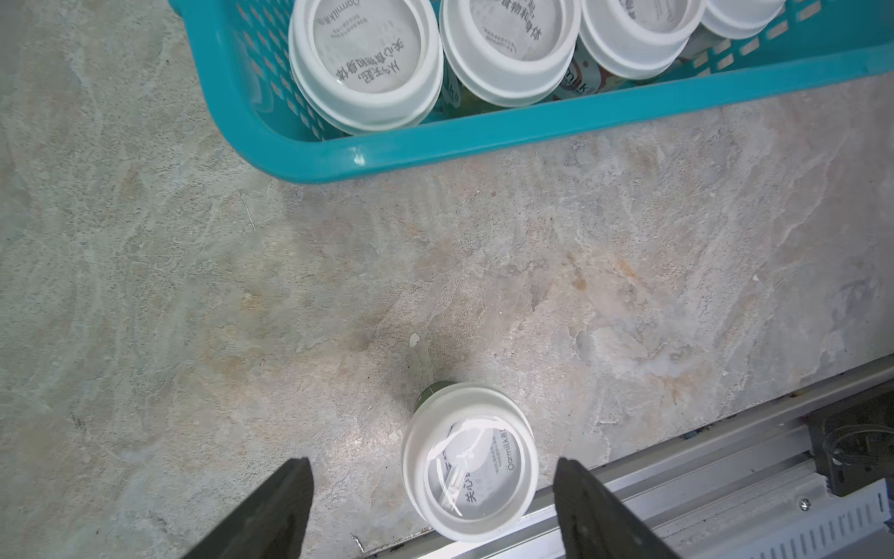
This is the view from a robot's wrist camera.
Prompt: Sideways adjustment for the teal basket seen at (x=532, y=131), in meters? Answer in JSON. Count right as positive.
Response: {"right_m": 0.038}

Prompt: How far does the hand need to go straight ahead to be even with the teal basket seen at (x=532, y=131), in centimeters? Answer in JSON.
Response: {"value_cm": 7.5}

